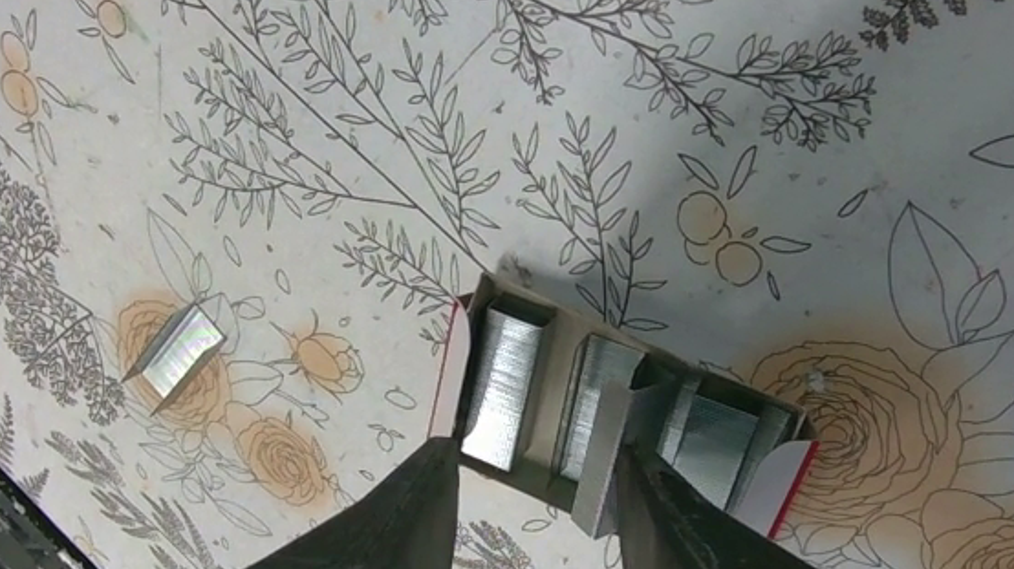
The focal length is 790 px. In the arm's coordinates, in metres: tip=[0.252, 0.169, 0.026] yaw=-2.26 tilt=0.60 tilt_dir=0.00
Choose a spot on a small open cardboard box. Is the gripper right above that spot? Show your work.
Small open cardboard box: at (573, 321)
Going straight down, the gripper lands at: (559, 428)
Gap right in the picture ~ -0.001 m
Gap up in the picture ~ 0.020 m
Picture right, in the arm's axes = (cos(yaw), sin(yaw)) = (cos(-2.26), sin(-2.26)) = (-0.636, -0.772)
Picture up, in the arm's axes = (-sin(yaw), cos(yaw)) = (0.772, -0.636)
Move = gap right * picture right + gap up * picture up = -0.001 * (-0.636, -0.772) + 0.020 * (0.772, -0.636) = (0.016, -0.012) m
New position = tip + move = (0.252, 0.169) + (0.016, -0.012) = (0.268, 0.157) m
Distance to move = sqrt(0.016**2 + (-0.012)**2) = 0.02000 m
Lined up (within 0.02 m)? 0.02000 >= 0.02, so no
